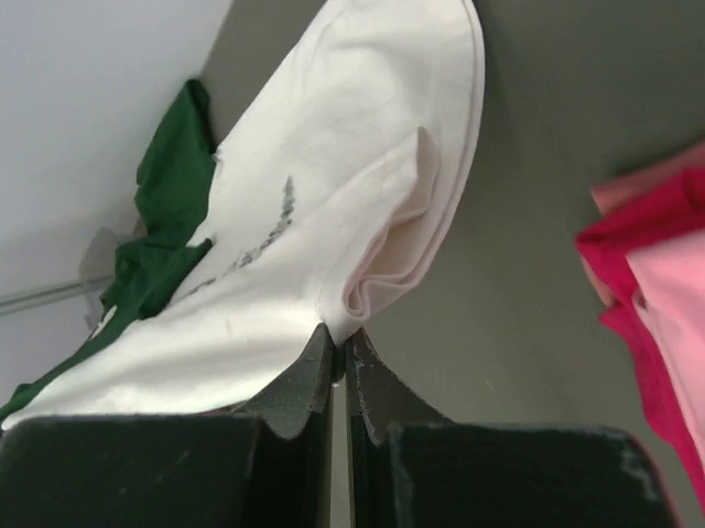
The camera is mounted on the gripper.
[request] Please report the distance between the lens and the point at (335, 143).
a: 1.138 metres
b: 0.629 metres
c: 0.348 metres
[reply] c: 0.348 metres
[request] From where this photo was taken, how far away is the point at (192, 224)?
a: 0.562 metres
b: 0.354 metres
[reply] a: 0.562 metres
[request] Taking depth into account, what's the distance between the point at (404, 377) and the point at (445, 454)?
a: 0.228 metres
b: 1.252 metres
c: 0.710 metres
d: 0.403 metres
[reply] d: 0.403 metres
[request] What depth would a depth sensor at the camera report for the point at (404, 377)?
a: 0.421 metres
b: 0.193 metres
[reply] a: 0.421 metres
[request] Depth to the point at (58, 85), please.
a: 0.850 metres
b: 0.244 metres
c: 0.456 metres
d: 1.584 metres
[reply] c: 0.456 metres
